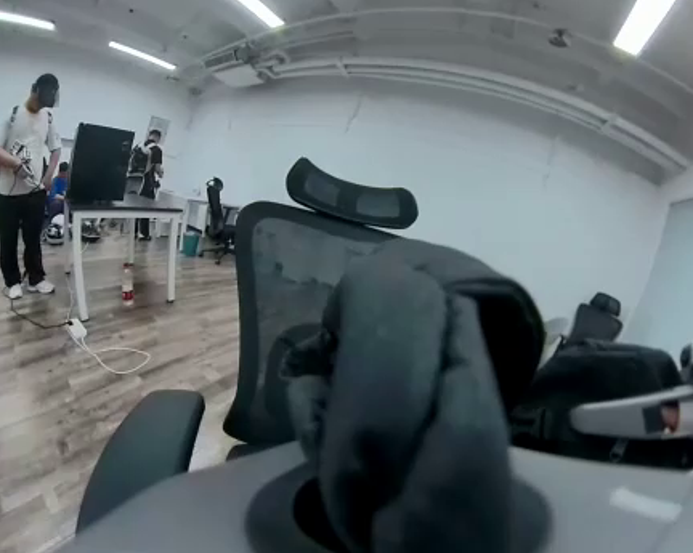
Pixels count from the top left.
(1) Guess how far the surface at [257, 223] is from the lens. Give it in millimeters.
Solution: 565
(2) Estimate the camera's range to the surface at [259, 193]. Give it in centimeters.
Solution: 380.8
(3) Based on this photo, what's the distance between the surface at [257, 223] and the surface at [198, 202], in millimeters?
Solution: 3534
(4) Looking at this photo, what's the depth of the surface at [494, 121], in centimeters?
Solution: 227.2
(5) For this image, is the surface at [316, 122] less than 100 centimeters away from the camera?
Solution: No.
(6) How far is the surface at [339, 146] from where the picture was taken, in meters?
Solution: 3.162
